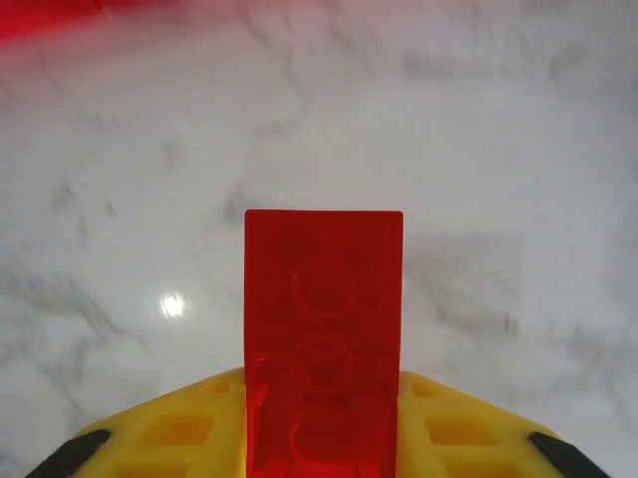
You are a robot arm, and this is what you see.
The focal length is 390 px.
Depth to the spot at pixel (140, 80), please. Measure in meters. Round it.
0.18 m

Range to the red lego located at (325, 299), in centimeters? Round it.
8 cm

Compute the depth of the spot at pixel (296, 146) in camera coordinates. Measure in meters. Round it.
0.17 m

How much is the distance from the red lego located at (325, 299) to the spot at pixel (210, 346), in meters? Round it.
0.10 m

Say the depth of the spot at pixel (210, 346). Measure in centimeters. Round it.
16 cm

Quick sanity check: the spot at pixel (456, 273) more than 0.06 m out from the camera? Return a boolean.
True

